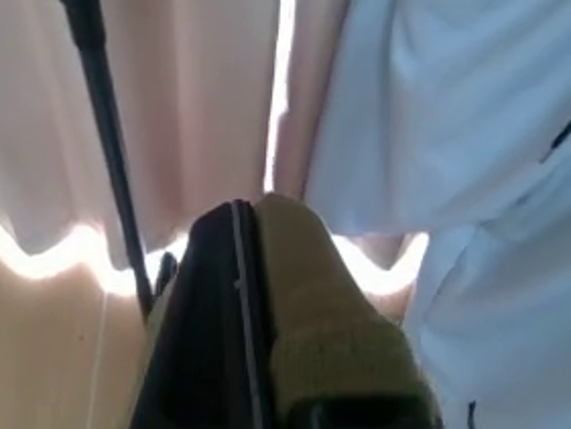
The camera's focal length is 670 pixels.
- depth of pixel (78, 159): 1.013m
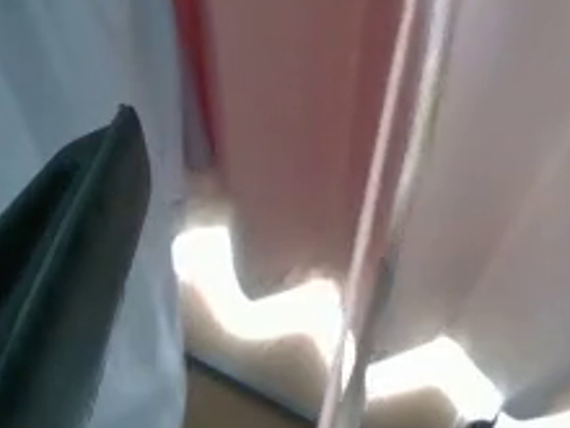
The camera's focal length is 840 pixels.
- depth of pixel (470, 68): 0.527m
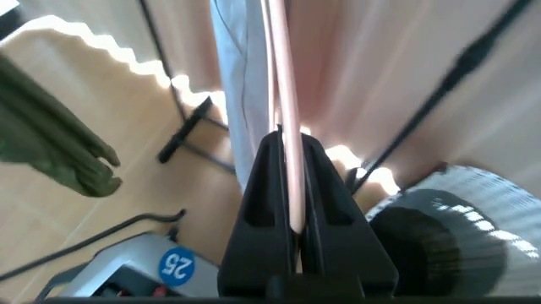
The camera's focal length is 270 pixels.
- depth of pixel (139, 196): 1.081m
